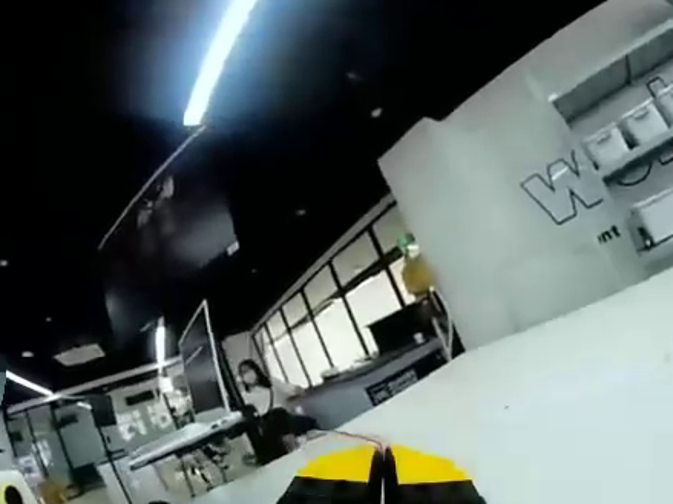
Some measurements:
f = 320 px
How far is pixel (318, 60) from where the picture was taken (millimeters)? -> 2143 mm
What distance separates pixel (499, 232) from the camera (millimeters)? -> 2489 mm
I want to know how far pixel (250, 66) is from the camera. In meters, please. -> 1.968 m
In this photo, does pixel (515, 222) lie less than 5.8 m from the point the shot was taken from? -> yep
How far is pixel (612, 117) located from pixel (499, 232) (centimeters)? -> 146.8 cm
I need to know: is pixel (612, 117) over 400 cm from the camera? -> nope
